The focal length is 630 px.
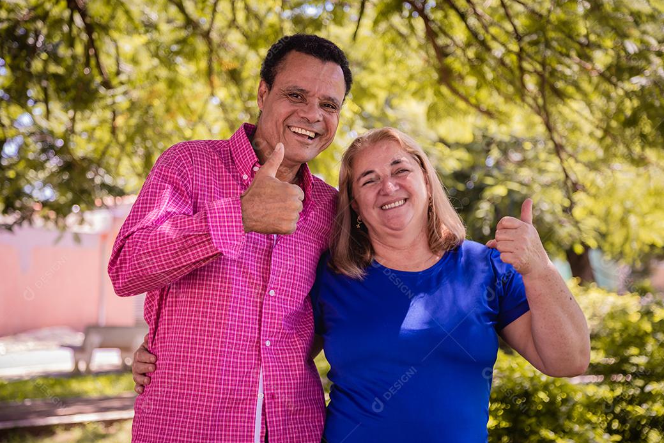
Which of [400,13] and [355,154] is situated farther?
[400,13]

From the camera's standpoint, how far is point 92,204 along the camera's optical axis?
6.00 m

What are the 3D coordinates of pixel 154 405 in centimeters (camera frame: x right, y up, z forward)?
(-62, -65, 224)

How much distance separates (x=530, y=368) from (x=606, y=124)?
1.85 metres

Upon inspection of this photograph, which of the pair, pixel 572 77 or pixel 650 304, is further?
pixel 650 304

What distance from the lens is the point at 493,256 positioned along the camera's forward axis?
252 centimetres

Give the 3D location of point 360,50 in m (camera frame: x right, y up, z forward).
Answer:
(0.28, 1.66, 6.15)

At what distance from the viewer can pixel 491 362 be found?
7.75 ft

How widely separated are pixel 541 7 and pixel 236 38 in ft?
9.63

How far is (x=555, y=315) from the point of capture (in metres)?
2.22

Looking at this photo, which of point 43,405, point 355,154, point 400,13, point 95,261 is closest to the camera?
point 355,154

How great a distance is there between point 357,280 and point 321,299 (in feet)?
0.53

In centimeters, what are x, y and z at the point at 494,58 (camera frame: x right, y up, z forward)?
(114, 114, 445)

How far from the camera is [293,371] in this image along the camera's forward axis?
233cm

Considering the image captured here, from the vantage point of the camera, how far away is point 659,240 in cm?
686

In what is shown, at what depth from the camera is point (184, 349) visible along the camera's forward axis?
2.22 m

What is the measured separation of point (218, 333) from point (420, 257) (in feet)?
2.87

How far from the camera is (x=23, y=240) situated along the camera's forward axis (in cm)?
1810

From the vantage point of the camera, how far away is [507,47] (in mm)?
4413

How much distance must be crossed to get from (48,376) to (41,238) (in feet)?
27.5

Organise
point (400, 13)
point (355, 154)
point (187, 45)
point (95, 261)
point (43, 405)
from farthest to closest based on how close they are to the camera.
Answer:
point (95, 261), point (43, 405), point (187, 45), point (400, 13), point (355, 154)

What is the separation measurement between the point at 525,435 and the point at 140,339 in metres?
9.26

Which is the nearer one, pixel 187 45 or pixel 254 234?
pixel 254 234
